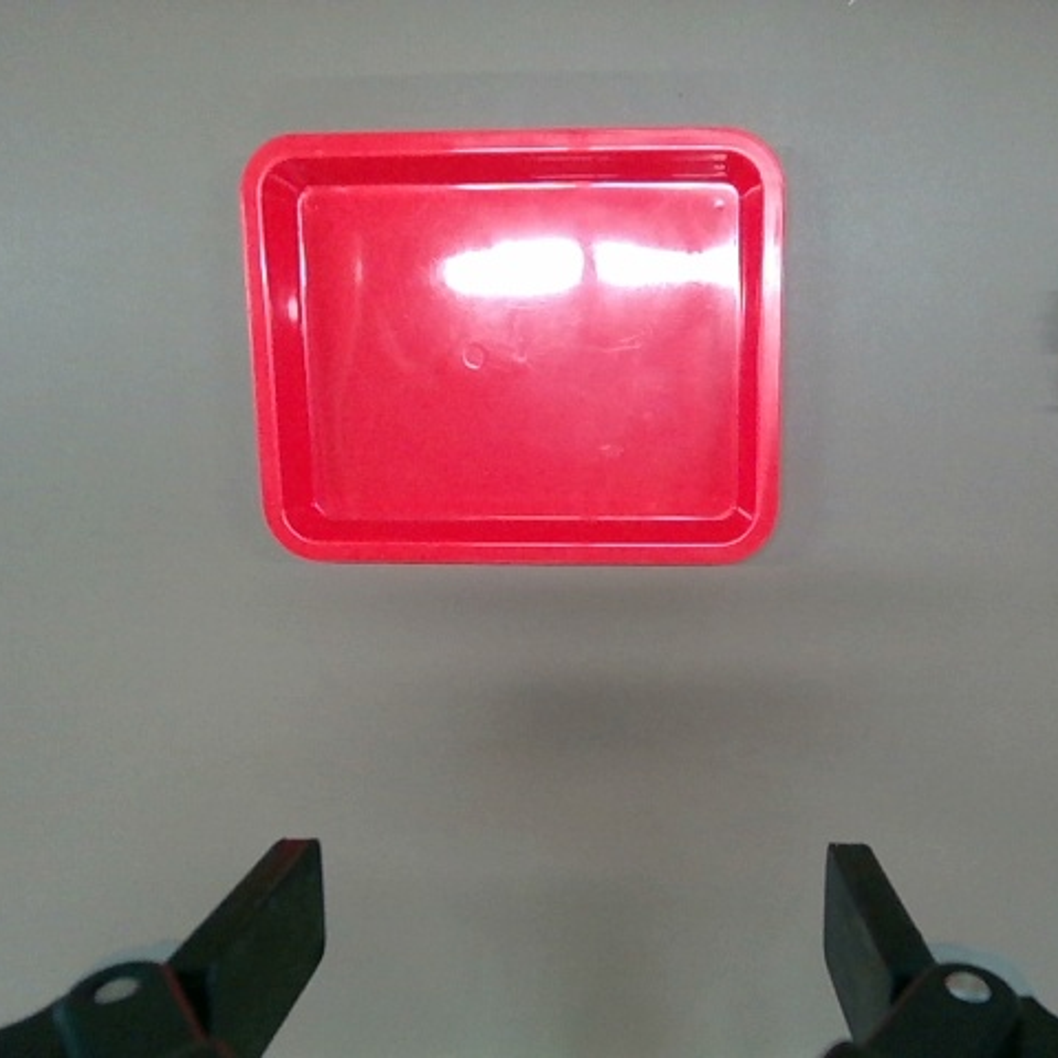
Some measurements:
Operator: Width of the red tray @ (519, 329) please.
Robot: 32.9 centimetres
